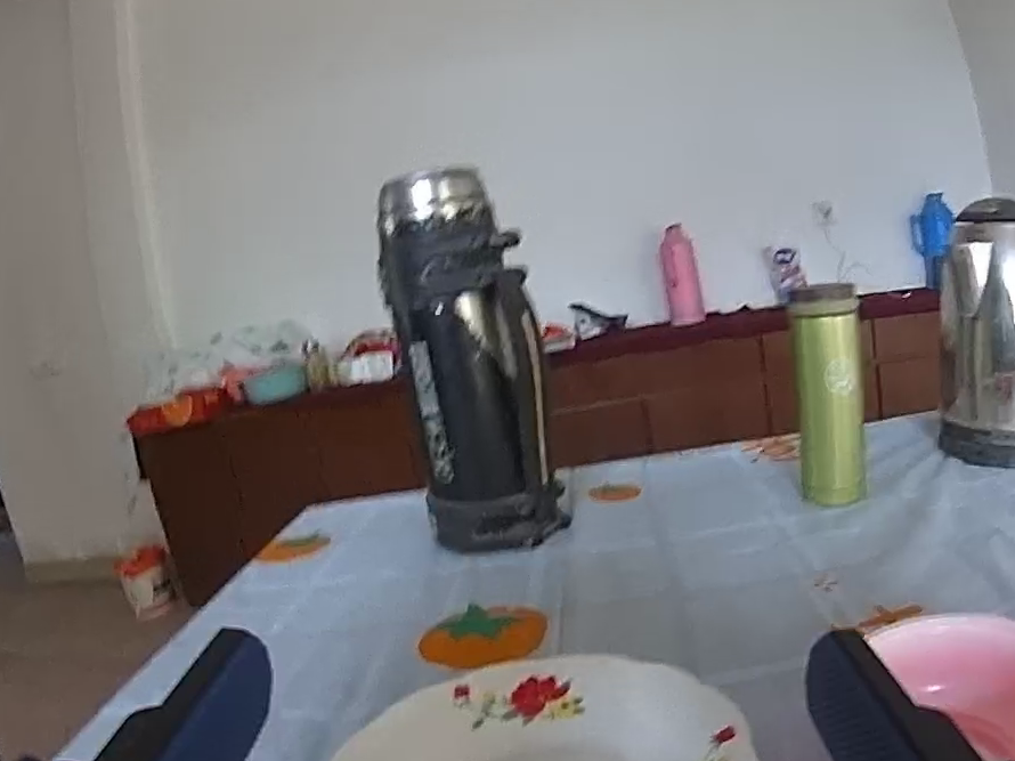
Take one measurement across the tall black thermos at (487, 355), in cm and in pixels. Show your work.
Real size ~ 12.7 cm
Endpoints: (399, 375), (542, 344)
Apparent size = sqrt((542 - 399)**2 + (375 - 344)**2) = 146 px
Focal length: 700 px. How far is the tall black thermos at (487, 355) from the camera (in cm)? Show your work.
Depth = focal length * real size / apparent size = 700 * 12.7 / 146 = 60.9 cm
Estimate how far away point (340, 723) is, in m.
0.377
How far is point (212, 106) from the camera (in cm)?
257.3
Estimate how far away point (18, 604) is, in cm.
296.7
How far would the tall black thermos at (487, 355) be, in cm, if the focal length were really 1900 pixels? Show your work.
Depth = focal length * real size / apparent size = 1900 * 12.7 / 146 = 165.3 cm
